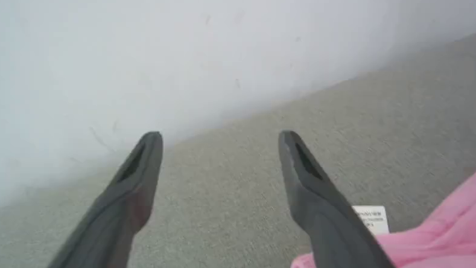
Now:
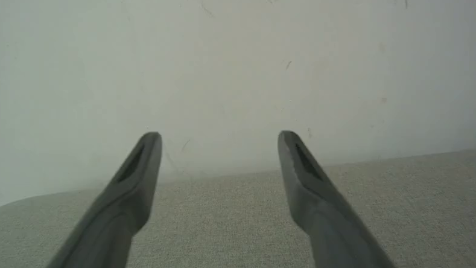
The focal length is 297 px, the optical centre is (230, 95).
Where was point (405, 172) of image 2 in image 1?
[333, 107]
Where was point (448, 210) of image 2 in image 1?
[374, 134]
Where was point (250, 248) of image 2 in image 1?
[226, 215]
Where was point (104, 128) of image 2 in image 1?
[13, 130]
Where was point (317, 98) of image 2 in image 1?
[240, 49]
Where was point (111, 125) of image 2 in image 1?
[22, 126]
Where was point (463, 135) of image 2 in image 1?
[360, 56]
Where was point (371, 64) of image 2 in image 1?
[285, 8]
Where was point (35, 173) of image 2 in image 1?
out of view
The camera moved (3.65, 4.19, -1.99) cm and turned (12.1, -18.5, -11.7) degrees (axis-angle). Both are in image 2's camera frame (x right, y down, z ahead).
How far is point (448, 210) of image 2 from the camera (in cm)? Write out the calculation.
In image 1: (374, 134)
Lens distortion: too large to triangulate
Depth ≈ 27.2 cm
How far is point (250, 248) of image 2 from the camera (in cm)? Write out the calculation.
In image 1: (226, 215)
Lens distortion: small
Corrected for the turn = (226, 215) rotated by (-12.1, 18.5, 11.7) degrees = (294, 309)
Disparity in y = 309 - 248 = 61 px
Pixels from centre = 309 - 95 = 214 px
Depth = (focal length · move down - pixels from centre · move ahead) / disparity = (297 · 4.19 - 214 · (-1.99)) / 61 = (1244.43 - (-425.86)) / 61 = 1670.29 / 61 = 27.4 cm
